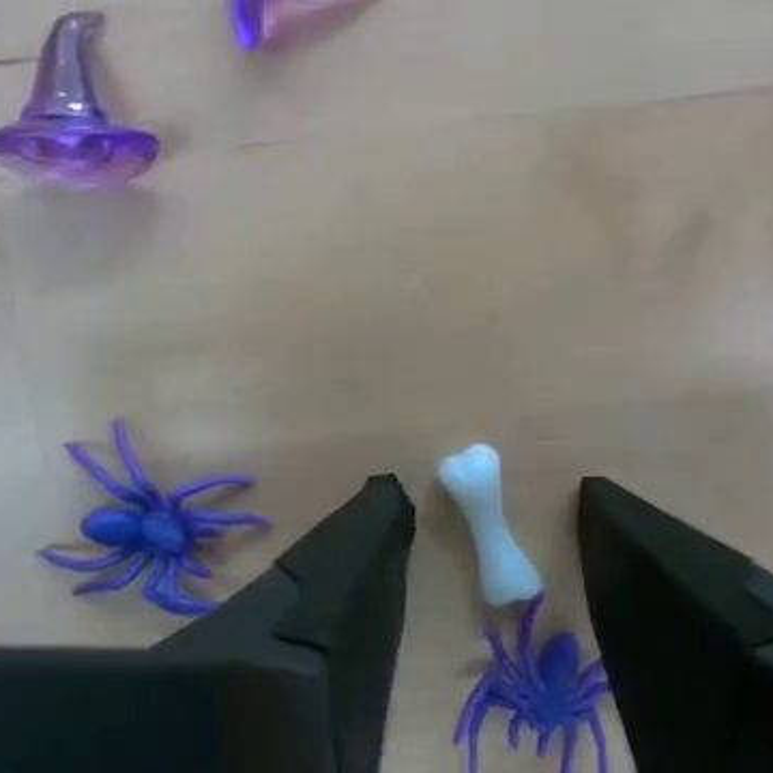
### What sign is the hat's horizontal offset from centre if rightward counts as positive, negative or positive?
Negative

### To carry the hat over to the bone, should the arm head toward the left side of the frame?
No

